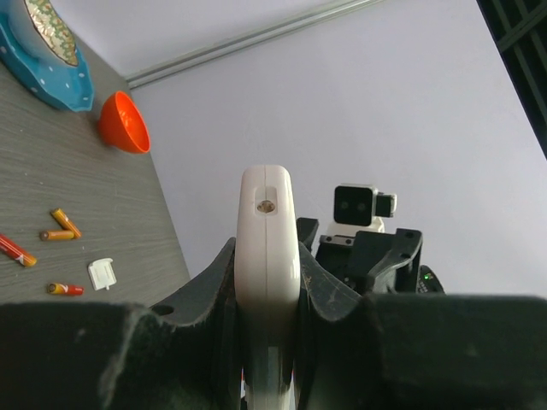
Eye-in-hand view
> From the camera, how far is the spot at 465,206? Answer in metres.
The spot at 465,206 sits about 0.811 metres away.
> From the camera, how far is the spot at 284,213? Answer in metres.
The spot at 284,213 sits about 0.099 metres away.
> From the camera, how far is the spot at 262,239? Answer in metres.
The spot at 262,239 sits about 0.090 metres away.
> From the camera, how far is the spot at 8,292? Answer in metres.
The spot at 8,292 sits about 0.288 metres away.
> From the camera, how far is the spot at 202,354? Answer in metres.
The spot at 202,354 sits about 0.062 metres away.
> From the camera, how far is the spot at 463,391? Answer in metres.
The spot at 463,391 sits about 0.029 metres away.
